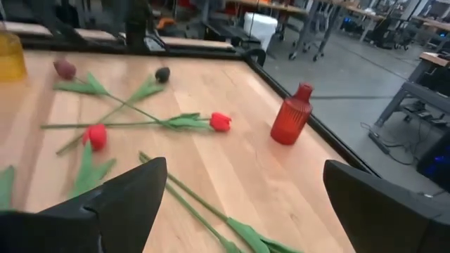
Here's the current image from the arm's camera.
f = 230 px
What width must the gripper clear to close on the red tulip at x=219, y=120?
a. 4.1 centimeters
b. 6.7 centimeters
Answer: a.
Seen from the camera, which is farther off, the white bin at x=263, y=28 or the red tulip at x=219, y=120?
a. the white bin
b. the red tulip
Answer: a.
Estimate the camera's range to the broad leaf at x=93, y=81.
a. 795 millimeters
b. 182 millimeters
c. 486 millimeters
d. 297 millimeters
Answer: c.
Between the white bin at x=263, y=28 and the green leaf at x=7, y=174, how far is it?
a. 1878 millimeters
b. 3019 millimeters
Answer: b.
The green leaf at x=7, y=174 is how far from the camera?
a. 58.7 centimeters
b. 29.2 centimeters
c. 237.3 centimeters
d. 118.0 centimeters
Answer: b.
